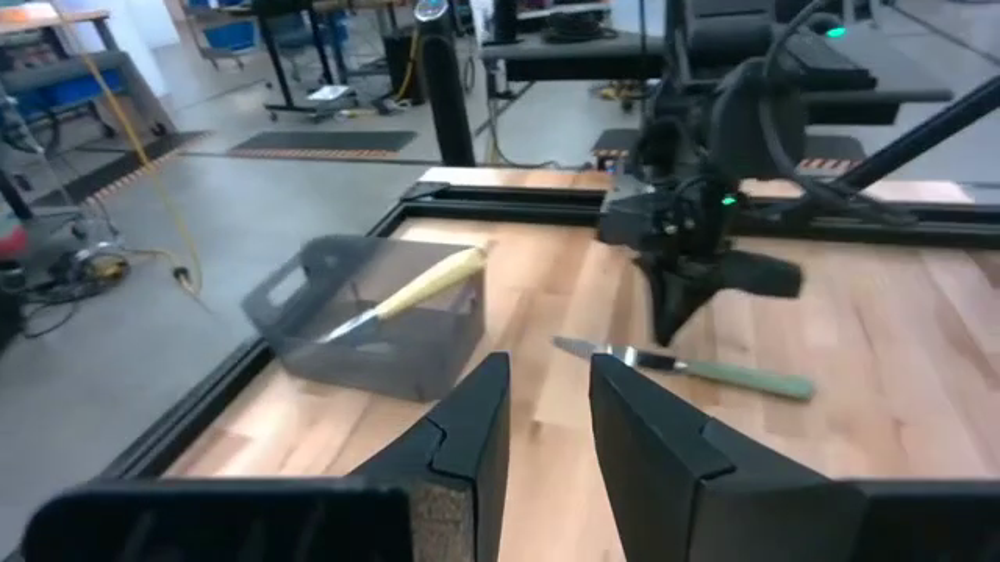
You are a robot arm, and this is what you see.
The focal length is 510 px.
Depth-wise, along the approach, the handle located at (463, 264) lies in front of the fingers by 33 centimetres.
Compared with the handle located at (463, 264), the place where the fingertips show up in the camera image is lower.
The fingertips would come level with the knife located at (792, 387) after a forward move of 26 centimetres.
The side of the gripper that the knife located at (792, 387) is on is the right.
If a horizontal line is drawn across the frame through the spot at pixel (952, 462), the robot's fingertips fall above it.
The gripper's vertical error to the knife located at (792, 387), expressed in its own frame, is 16 centimetres down.
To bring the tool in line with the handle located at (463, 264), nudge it left.
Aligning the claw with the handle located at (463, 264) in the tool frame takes 5 centimetres left and 8 centimetres down.
